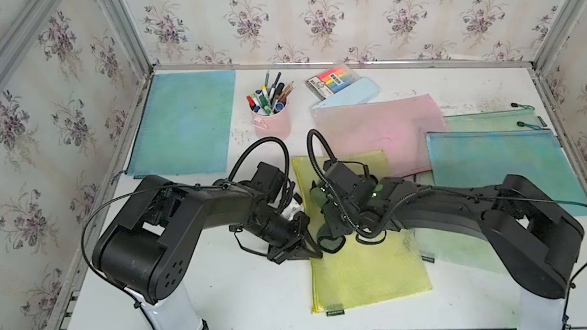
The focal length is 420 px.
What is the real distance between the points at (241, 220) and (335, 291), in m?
0.29
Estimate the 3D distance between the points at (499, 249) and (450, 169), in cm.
51.6
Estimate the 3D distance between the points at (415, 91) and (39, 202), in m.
0.93
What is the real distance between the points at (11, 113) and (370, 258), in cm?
74.2
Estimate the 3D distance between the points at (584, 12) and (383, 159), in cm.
65.6
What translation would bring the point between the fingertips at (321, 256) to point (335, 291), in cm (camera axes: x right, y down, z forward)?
2.8, 5.8, -3.5
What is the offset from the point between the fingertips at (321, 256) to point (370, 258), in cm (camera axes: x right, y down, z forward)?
10.2, 0.4, 0.1
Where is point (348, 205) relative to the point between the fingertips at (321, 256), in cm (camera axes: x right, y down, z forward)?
5.0, -14.4, -15.3
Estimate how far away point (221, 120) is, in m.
1.11
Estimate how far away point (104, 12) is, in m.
1.07
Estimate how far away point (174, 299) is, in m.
0.56
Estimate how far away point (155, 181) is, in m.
0.53
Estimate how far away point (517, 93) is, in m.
1.19
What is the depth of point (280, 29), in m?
1.19
